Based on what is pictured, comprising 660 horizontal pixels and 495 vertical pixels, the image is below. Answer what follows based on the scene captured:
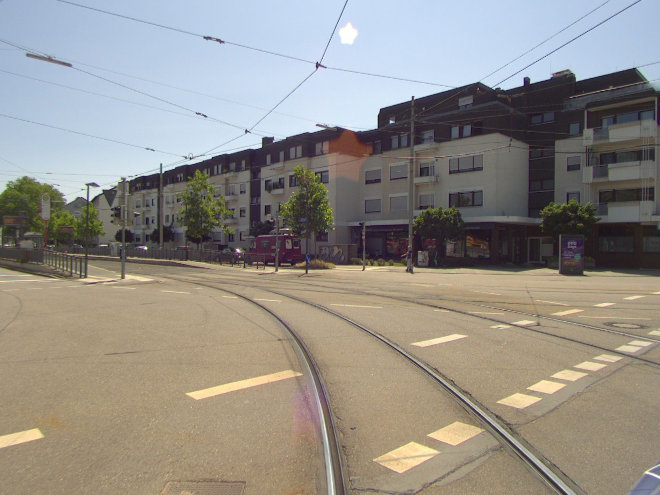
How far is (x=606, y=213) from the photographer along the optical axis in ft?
117

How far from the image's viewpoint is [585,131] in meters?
38.1

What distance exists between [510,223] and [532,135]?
8303mm

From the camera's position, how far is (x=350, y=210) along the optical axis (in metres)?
45.1

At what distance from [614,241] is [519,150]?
9715mm

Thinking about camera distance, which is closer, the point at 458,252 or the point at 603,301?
the point at 603,301

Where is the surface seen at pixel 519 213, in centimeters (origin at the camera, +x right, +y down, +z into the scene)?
(1561, -272, 3936)

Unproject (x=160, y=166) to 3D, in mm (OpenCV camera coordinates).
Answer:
(-21064, -9667, 55305)

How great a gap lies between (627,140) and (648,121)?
2383 millimetres

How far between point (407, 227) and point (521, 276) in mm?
16364

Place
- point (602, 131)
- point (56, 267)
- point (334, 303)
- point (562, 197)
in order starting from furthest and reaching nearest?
point (562, 197), point (602, 131), point (56, 267), point (334, 303)

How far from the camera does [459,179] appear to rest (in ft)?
128

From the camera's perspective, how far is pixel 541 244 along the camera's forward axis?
40.4m

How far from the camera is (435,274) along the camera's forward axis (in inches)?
986

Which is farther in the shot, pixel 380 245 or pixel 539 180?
pixel 380 245

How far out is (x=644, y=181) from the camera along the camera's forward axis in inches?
1399

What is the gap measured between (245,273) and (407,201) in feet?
70.2

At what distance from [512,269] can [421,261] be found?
596cm

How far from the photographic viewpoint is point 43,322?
28.3ft

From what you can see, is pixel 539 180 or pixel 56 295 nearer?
pixel 56 295

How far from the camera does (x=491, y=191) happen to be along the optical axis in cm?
3705

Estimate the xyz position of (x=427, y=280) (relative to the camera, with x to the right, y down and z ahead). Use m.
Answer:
(4.23, 1.41, 20.64)

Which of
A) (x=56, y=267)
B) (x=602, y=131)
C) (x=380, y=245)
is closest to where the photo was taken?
(x=56, y=267)
